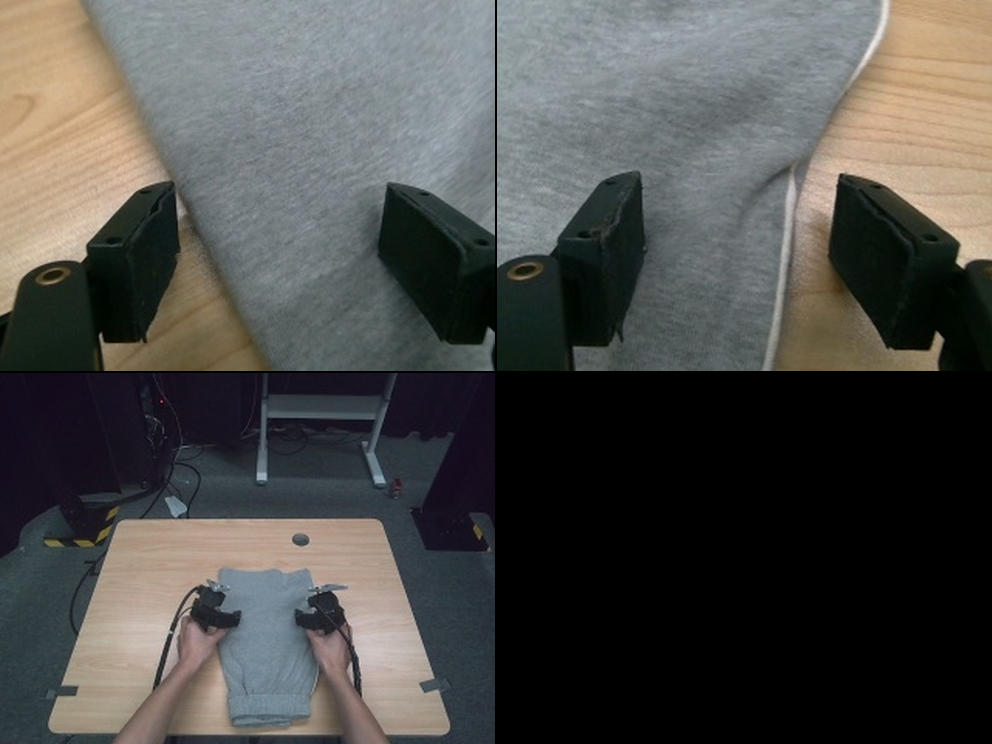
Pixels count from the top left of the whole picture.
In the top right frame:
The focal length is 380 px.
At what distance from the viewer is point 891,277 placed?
7.2 centimetres

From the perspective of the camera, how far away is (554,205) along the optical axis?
3.55 inches

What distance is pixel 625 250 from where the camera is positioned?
0.247 feet

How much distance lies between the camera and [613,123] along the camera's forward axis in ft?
0.324

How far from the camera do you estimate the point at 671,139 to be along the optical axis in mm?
101

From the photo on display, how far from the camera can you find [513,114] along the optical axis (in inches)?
3.70

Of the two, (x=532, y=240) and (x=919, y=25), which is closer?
(x=532, y=240)

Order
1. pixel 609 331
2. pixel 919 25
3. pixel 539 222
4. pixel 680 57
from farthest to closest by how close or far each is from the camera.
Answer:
pixel 919 25 > pixel 680 57 > pixel 539 222 > pixel 609 331

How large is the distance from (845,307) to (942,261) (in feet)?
0.144

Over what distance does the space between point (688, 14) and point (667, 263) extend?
0.283 ft

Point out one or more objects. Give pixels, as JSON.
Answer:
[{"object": "white cord", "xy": [786, 244]}]

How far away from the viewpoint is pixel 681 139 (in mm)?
102

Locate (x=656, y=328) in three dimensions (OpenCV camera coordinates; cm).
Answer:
(-2.0, 3.2, 8.3)

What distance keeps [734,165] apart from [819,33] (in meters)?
0.055

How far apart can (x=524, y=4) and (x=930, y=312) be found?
0.158 m

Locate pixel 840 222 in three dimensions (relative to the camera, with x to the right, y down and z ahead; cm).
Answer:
(2.2, 0.9, 9.1)

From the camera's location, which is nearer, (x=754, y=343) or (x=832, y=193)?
(x=754, y=343)

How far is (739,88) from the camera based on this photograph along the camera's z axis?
10.8 centimetres
